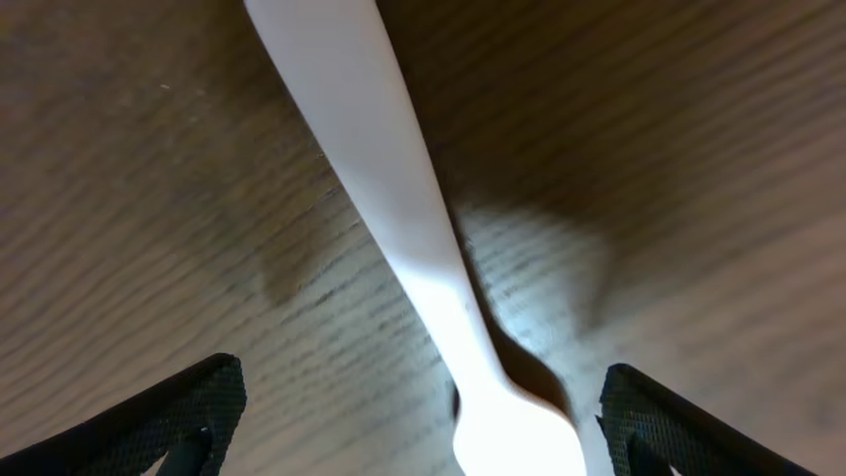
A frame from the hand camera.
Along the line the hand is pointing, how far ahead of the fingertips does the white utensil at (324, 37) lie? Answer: 18 millimeters
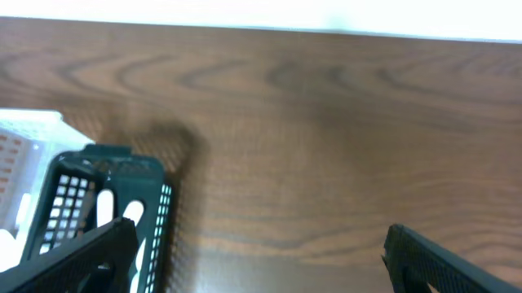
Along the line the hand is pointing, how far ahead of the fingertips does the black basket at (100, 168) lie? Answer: 213 millimeters
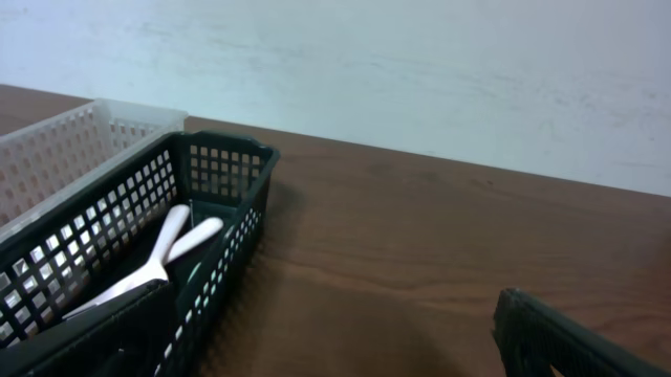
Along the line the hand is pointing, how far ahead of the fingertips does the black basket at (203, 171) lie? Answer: 287 millimeters
